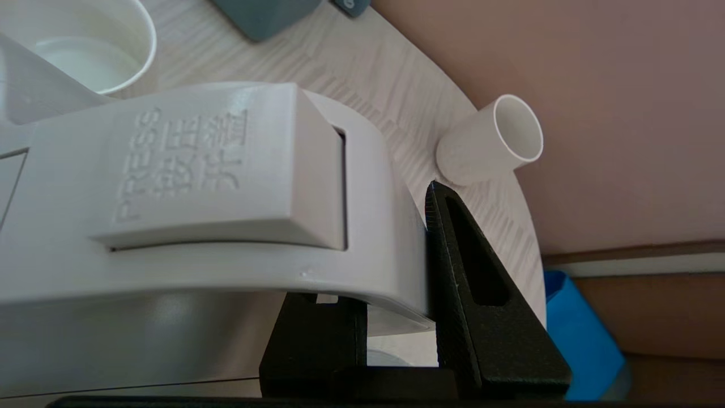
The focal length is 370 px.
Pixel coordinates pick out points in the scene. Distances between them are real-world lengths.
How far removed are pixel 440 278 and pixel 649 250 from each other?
753mm

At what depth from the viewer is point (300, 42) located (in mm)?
402

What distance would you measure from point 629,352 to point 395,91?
2.867ft

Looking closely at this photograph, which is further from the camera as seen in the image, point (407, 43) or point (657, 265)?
point (657, 265)

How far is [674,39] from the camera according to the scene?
1.230 feet

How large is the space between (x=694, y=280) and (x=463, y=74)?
1.796 feet

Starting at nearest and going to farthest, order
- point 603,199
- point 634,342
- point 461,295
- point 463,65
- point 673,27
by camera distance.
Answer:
point 461,295, point 673,27, point 463,65, point 603,199, point 634,342

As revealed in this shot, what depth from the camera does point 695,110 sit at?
42.6 centimetres

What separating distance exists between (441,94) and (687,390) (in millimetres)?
814

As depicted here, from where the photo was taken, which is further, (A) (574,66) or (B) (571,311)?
(B) (571,311)

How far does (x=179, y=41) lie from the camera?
33.5 cm

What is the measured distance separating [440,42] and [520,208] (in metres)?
0.248

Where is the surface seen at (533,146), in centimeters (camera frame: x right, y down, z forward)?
(18.2, -6.4, 39.1)

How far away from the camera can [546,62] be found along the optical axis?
1.479 feet

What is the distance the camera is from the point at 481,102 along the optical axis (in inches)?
21.18

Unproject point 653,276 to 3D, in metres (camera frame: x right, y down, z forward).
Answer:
(0.539, 0.130, 0.671)

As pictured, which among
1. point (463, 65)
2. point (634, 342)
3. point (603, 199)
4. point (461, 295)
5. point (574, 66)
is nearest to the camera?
point (461, 295)

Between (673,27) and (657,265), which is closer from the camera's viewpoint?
(673,27)

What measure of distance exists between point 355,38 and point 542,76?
0.801ft

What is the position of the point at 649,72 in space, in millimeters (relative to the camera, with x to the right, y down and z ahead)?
(326, -152, 411)

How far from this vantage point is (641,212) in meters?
0.598

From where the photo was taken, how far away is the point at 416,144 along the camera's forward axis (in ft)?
1.449

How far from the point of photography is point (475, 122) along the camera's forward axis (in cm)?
38.9
